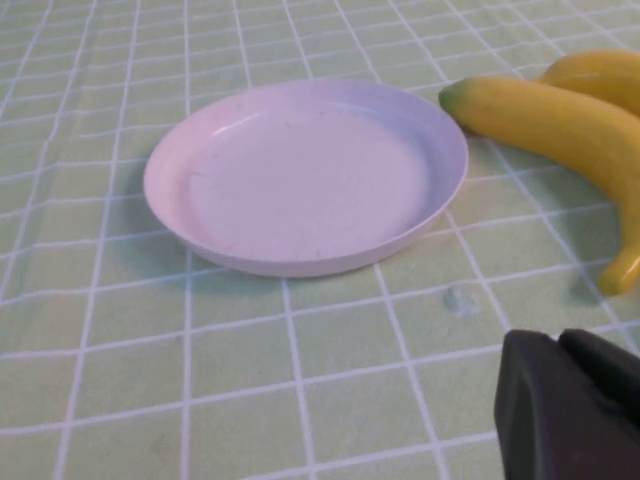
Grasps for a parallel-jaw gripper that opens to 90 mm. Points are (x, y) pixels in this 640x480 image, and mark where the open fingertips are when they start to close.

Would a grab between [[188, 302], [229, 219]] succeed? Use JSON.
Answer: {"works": true}

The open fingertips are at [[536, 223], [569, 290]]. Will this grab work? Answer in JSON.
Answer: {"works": false, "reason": "misses"}

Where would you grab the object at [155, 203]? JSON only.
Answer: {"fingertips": [[122, 191], [206, 182]]}

